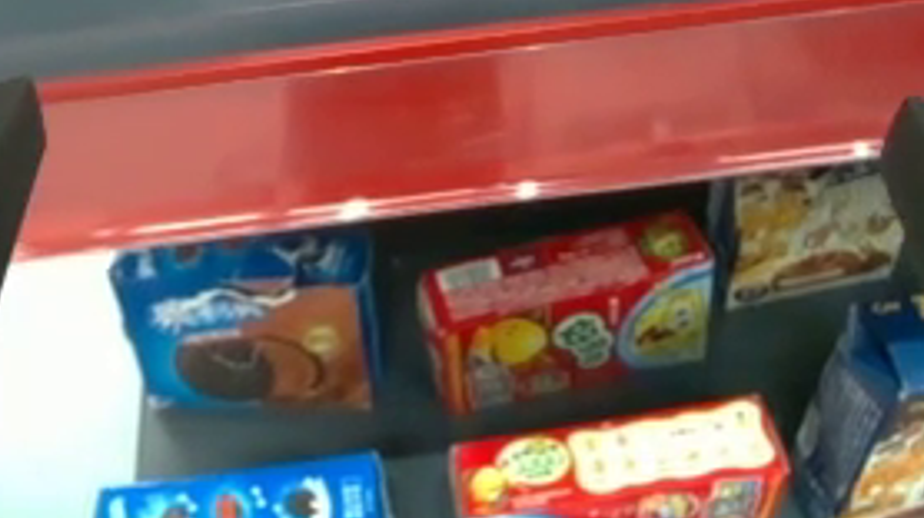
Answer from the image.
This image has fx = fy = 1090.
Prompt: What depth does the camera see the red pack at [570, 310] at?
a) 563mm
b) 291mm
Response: a) 563mm

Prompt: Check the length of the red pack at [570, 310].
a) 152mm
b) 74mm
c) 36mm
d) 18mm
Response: a) 152mm

